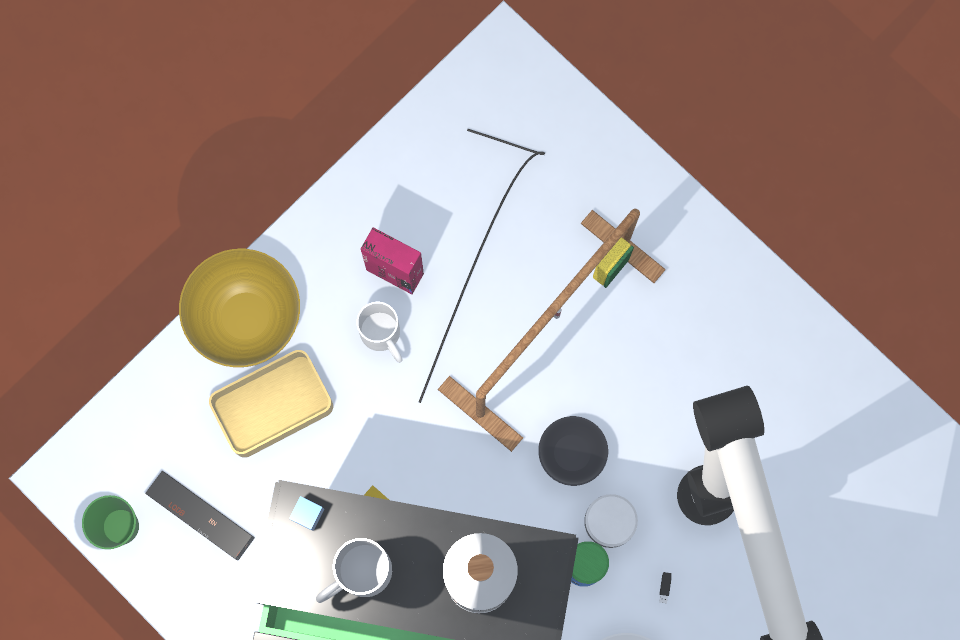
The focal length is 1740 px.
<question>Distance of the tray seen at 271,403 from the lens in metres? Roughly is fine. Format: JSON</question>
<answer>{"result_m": 2.9}</answer>
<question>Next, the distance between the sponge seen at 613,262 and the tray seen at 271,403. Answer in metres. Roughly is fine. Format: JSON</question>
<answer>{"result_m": 0.6}</answer>
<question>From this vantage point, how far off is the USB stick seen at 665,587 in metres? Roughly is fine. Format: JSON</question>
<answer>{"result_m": 2.8}</answer>
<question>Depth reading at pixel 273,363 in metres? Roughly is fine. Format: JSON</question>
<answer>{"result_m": 2.9}</answer>
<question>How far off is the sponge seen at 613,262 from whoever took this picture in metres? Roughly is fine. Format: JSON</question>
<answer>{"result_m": 2.8}</answer>
